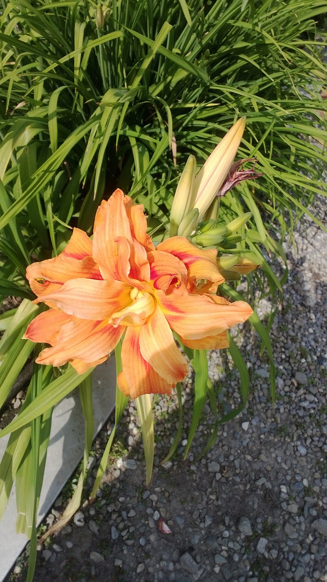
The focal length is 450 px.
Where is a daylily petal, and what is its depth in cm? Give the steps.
Position in the image: (89, 297)
Edge pixels: (36, 299), (129, 297)
Span in the image = sqrt((129 - 36)**2 + (299 - 297)**2) = 93 px
Physical span ~ 5.5 cm
Depth = focal length * physical span / span in the image = 450 * 5.5 / 93 = 26.6 cm
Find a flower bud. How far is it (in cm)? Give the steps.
Position in the image: (216, 168)
Edge pixels: (199, 216), (243, 117)
Span in the image = sqrt((243 - 199)**2 + (216 - 117)**2) = 108 px
Physical span ~ 7.6 cm
Depth = focal length * physical span / span in the image = 450 * 7.6 / 108 = 31.7 cm
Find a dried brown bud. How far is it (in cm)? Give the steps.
Position in the image: (238, 175)
Edge pixels: (217, 193), (256, 160)
Span in the image = sqrt((256 - 217)**2 + (193 - 160)**2) = 51 px
Physical span ~ 3.7 cm
Depth = focal length * physical span / span in the image = 450 * 3.7 / 51 = 32.6 cm
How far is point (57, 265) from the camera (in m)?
0.283
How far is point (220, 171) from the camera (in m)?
0.319
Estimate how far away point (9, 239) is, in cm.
41.9
